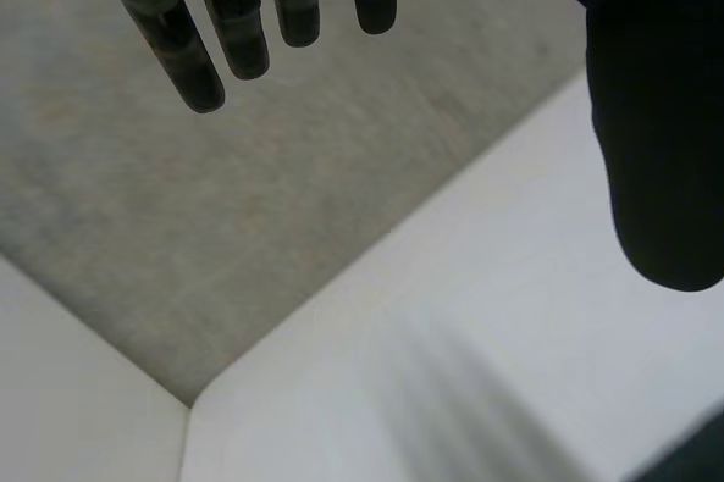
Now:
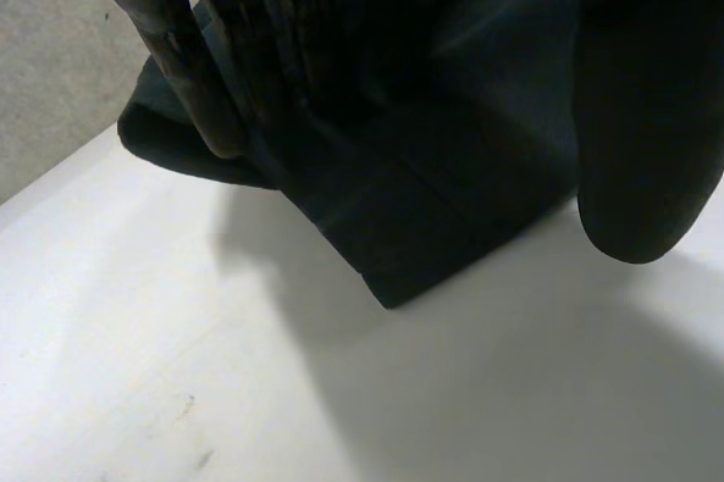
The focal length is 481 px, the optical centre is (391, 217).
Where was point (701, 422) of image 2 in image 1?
out of view
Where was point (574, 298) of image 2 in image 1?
out of view
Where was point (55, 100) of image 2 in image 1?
[285, 271]
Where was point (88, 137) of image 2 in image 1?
[306, 297]
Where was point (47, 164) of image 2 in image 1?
[275, 320]
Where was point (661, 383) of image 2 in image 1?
out of view
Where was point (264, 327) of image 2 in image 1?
out of view
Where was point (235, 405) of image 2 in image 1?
out of view
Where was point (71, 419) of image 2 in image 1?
out of view
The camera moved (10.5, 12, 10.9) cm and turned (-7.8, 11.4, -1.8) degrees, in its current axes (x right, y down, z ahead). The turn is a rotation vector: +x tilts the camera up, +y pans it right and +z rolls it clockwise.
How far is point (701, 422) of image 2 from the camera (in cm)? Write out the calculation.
Match in image 1: out of view, so can't triangulate
Depth by eye ≈ 15.3 cm
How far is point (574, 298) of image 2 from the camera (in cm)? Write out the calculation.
Match in image 1: out of view, so can't triangulate
Depth by eye ≈ 19.5 cm
